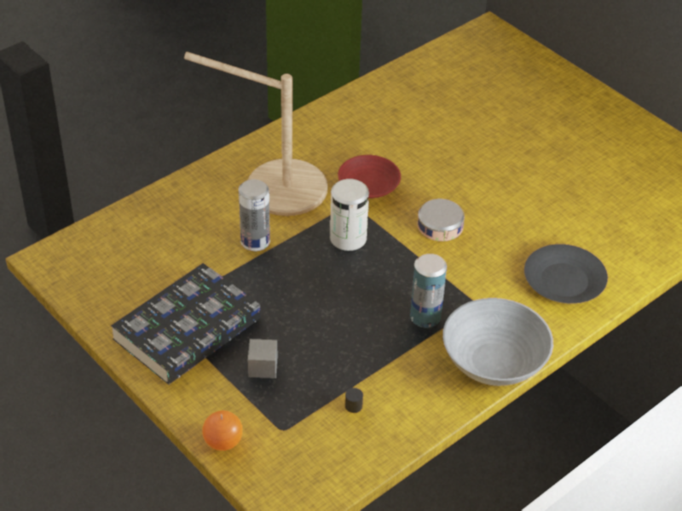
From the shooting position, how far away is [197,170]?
2570 millimetres

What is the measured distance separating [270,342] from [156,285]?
273mm

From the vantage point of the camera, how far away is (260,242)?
240.0cm

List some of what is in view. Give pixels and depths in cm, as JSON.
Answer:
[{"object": "cap", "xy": [354, 400], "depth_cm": 213.8}]

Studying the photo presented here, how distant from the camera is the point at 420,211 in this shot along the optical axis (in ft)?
8.043

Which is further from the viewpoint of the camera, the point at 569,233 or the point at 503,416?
the point at 503,416

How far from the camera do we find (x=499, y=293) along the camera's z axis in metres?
2.357

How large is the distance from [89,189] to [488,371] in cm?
190.9

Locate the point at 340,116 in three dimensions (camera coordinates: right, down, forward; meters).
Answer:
(-0.001, -0.282, 2.699)

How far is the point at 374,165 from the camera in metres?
2.576

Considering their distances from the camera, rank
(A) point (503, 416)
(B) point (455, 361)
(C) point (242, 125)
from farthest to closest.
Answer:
1. (C) point (242, 125)
2. (A) point (503, 416)
3. (B) point (455, 361)

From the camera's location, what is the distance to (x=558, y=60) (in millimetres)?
2852

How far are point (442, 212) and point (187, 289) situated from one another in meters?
0.497

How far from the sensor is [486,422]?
3258 millimetres

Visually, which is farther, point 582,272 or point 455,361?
point 582,272

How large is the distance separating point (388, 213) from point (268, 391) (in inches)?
18.96

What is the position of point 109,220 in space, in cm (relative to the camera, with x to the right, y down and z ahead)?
(-42.8, -6.5, 246.6)

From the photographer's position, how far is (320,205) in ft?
8.229
